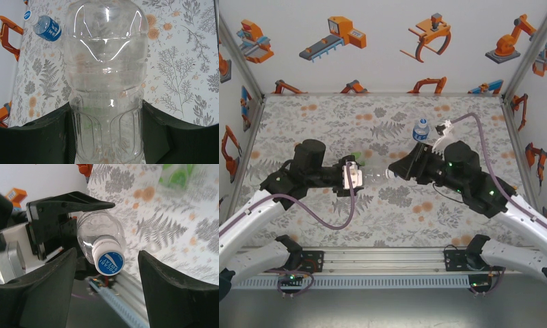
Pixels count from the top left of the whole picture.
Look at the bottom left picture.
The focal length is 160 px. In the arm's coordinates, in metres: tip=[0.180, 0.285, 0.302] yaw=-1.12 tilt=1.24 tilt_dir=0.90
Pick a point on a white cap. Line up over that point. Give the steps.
White cap: at (109, 262)
Going straight down, the gripper lands at: (107, 252)
Gap right in the image ~ -0.002 m
Gap up in the image ~ -0.008 m
Image right, in the arm's axes = (cos(yaw), sin(yaw)) = (cos(-1.12), sin(-1.12)) = (0.436, -0.900)
Image up, in the arm's axes = (-sin(yaw), cos(yaw)) = (0.900, 0.436)
Move = gap right * image right + gap up * image up = -0.002 * (0.436, -0.900) + (-0.008) * (0.900, 0.436) = (-0.008, -0.002) m
Target = tip + move = (0.180, 0.285) + (-0.008, -0.002) = (0.172, 0.283) m
Length of the move = sqrt((-0.008)**2 + (-0.002)**2) = 0.008 m
Lined up already (within 0.02 m)? 0.008 < 0.02, so yes
